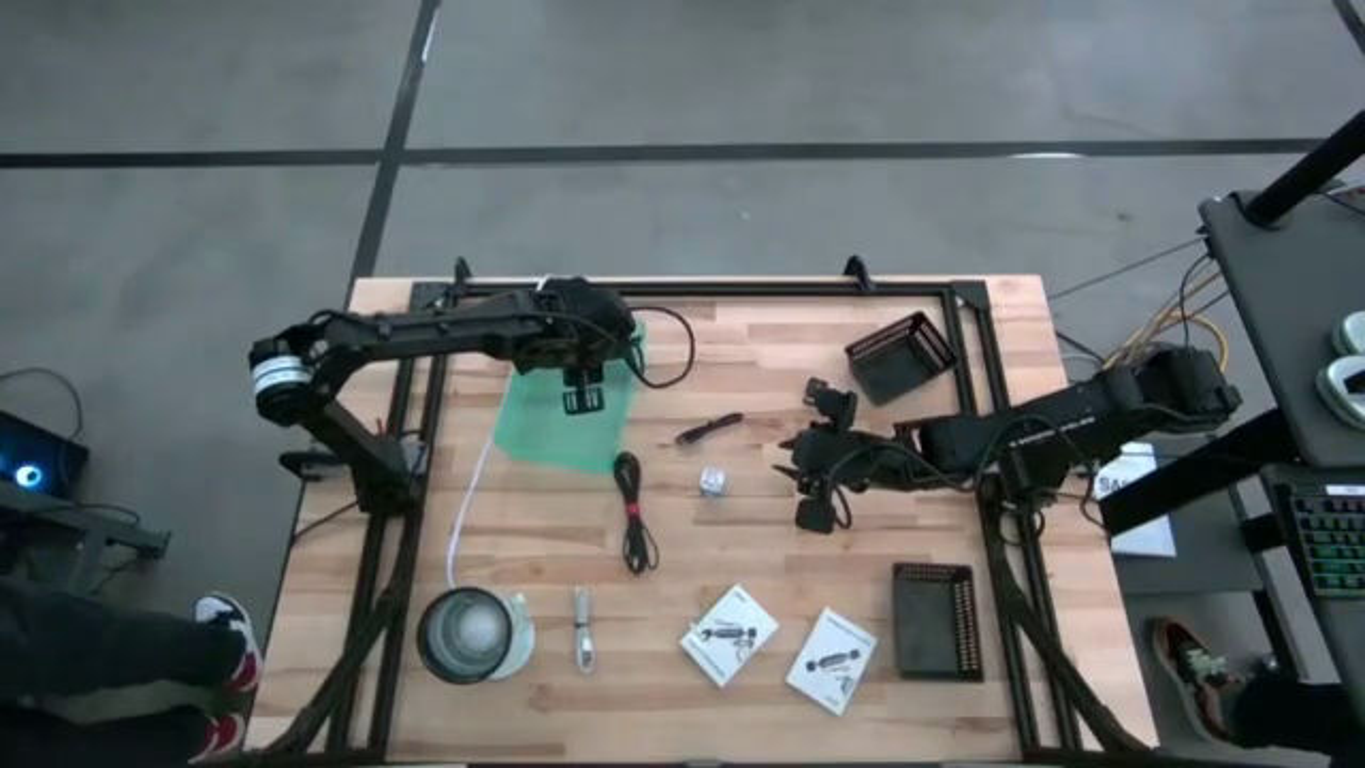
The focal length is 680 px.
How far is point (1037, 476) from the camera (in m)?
0.881
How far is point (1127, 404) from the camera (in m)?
0.673
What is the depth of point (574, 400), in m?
0.936
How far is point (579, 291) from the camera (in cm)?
92.8
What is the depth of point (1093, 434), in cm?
80.4
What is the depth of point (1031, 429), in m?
0.727
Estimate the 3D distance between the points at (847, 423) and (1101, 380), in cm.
30.8
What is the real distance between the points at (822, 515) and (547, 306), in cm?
43.4
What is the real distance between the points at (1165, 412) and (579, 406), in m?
0.675
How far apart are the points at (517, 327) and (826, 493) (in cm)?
44.7
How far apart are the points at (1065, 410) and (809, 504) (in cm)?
31.3
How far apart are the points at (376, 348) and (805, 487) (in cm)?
54.5
